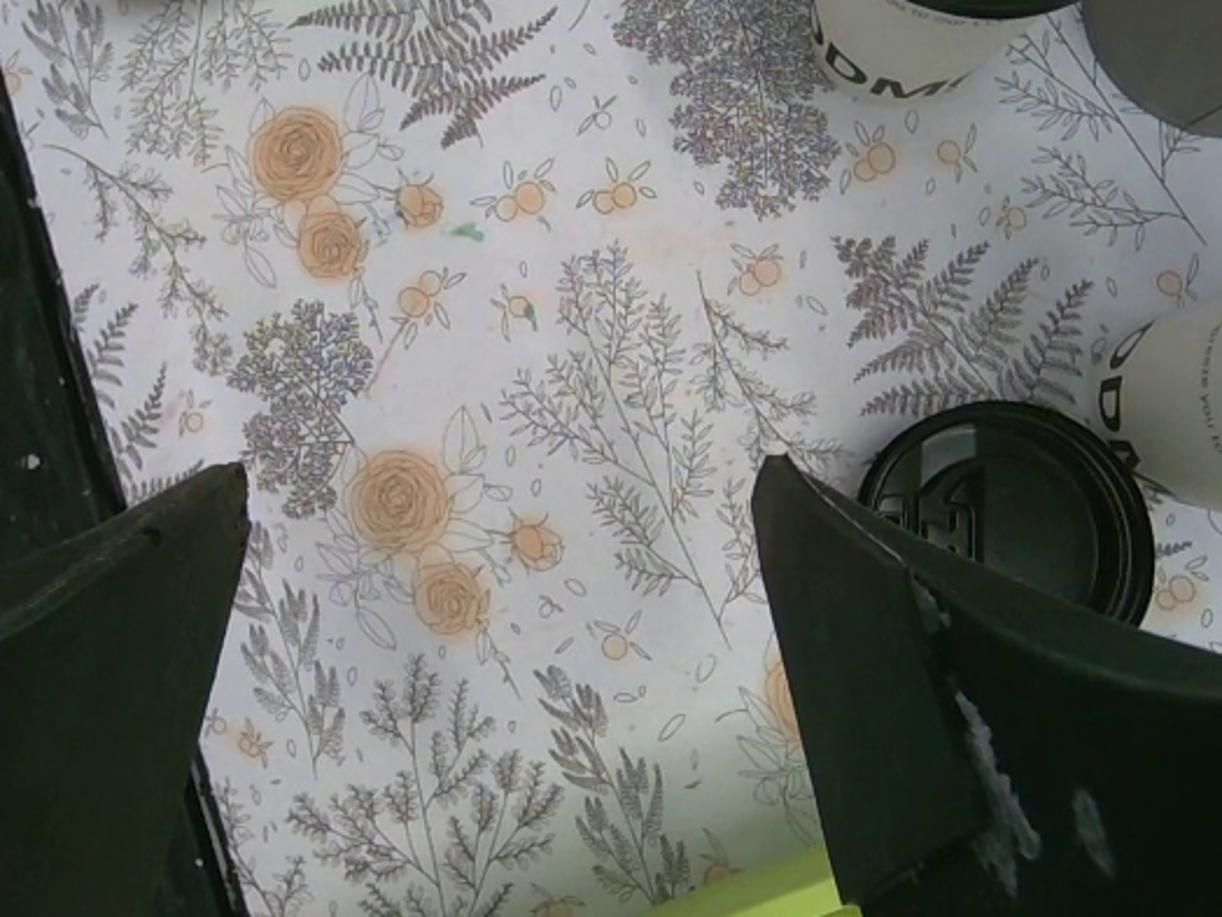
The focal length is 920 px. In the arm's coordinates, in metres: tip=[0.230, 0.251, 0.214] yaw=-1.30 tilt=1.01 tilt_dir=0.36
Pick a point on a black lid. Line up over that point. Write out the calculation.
Black lid: pixel (1008, 486)
Going straight down, the gripper lands at: (583, 487)
Gap right in the picture: about 0.145 m
Gap up in the picture: about 0.000 m
Picture right, in the arm's axes = (cos(yaw), sin(yaw)) = (cos(-1.30), sin(-1.30)) = (0.267, -0.964)
Picture up, in the arm's axes = (-sin(yaw), cos(yaw)) = (0.964, 0.267)
Move = gap right * picture right + gap up * picture up = 0.145 * (0.267, -0.964) + 0.000 * (0.964, 0.267) = (0.039, -0.140) m
New position = tip + move = (0.230, 0.251) + (0.039, -0.140) = (0.269, 0.111) m
Distance to move = sqrt(0.039^2 + (-0.140)^2) = 0.145 m
Lined up already (within 0.02 m)? 0.145 >= 0.02, so no
